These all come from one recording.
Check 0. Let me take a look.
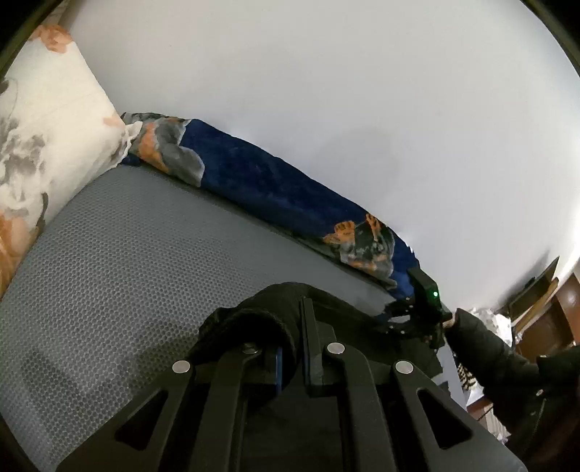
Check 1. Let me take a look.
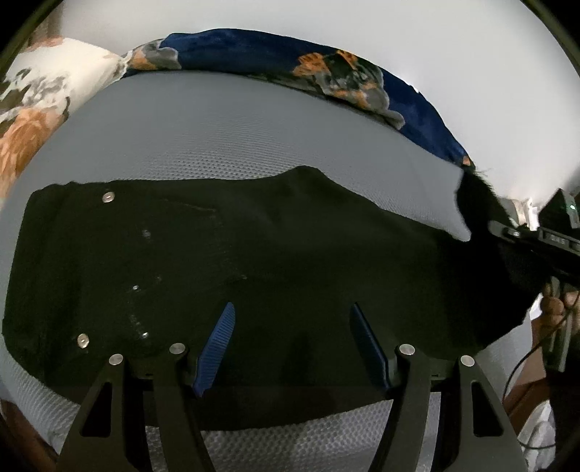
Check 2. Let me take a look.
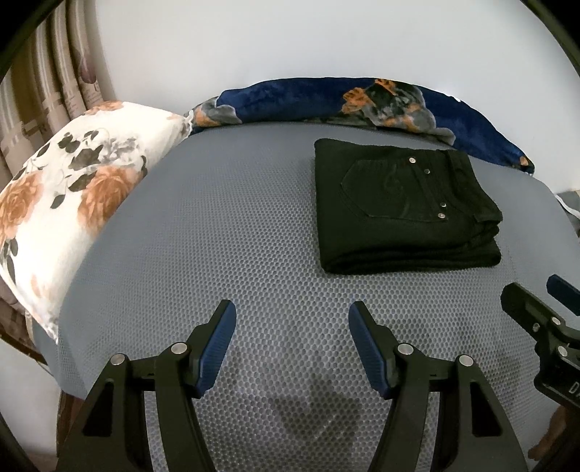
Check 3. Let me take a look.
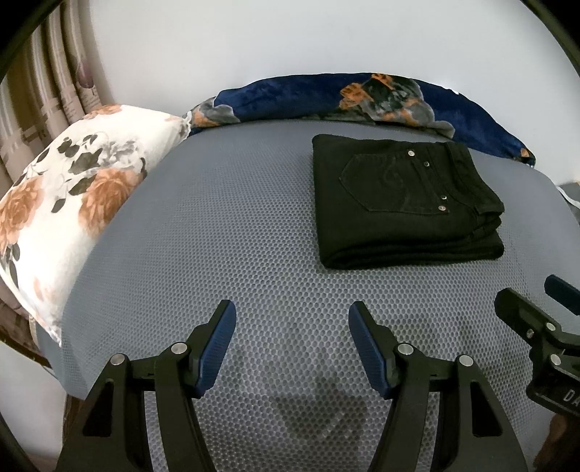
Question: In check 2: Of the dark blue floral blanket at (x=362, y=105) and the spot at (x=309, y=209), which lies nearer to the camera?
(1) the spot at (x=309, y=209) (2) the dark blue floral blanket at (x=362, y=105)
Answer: (1)

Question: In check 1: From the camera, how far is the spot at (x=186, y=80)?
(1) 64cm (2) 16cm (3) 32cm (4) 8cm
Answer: (3)

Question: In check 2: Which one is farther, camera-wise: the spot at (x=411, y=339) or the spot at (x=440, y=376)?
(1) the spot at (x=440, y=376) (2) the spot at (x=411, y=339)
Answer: (2)

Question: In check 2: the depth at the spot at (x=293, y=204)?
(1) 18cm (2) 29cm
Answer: (2)

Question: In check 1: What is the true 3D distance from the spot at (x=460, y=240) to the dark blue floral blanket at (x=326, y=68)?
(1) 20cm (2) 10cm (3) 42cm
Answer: (3)

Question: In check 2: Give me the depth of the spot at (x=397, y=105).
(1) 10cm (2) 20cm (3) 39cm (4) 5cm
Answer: (3)

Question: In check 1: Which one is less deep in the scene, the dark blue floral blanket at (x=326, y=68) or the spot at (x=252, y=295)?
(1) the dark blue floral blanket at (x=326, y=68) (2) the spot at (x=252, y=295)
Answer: (2)

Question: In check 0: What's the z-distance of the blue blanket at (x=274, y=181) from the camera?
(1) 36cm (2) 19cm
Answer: (1)

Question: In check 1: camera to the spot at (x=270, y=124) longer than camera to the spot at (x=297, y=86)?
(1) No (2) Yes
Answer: (1)

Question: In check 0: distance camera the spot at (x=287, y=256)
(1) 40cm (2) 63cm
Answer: (1)

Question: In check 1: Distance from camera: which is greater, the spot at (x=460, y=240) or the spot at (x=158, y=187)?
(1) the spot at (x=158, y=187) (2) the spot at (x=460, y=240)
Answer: (2)

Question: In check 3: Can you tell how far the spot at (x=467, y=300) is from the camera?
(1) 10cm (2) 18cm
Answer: (2)

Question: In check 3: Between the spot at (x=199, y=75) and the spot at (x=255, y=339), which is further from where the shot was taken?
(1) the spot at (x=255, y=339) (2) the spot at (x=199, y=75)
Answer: (2)

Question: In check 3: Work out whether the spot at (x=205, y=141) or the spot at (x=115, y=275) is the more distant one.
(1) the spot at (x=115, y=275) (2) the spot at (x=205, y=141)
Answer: (2)

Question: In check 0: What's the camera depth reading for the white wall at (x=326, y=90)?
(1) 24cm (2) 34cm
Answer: (2)

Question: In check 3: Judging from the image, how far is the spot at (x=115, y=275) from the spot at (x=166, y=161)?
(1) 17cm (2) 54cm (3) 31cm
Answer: (3)

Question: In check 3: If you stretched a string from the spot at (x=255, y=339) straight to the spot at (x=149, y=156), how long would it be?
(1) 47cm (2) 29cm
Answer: (1)

